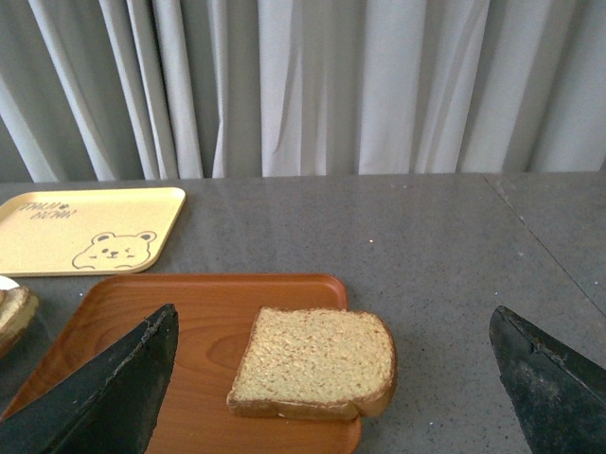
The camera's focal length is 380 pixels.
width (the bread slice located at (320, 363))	0.14 m
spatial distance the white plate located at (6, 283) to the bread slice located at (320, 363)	0.38 m
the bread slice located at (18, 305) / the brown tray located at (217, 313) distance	0.19 m
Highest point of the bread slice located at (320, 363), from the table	0.04 m
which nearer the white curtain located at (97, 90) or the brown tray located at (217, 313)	The brown tray
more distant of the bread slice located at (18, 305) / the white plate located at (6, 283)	The white plate
